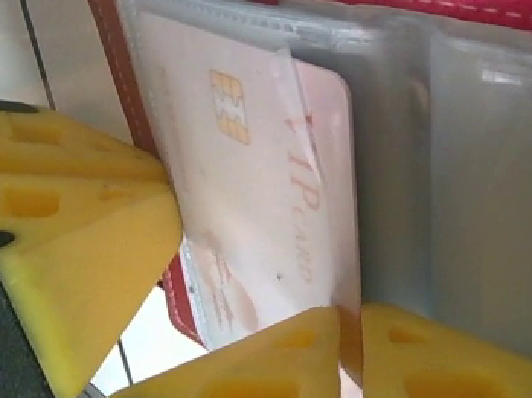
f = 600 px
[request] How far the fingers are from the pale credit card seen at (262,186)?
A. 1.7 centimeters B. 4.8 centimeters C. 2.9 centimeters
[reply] C
